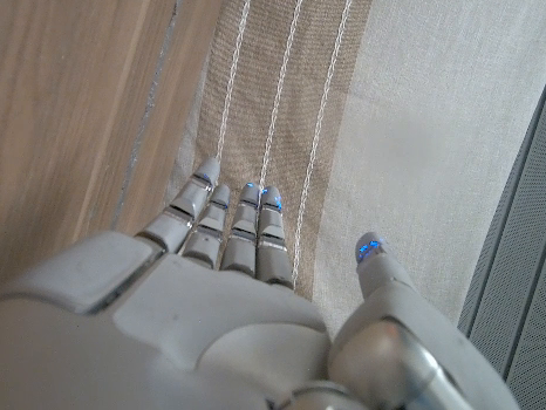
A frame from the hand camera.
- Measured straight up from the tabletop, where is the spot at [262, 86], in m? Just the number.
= 0.130
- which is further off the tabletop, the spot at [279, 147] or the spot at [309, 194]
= spot at [309, 194]
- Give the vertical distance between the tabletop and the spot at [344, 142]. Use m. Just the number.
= 0.347
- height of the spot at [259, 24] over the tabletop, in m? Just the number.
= 0.086
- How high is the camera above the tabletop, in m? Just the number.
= 0.102
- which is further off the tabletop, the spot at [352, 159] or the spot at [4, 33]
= spot at [352, 159]
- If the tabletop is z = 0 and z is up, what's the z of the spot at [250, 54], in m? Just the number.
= 0.086
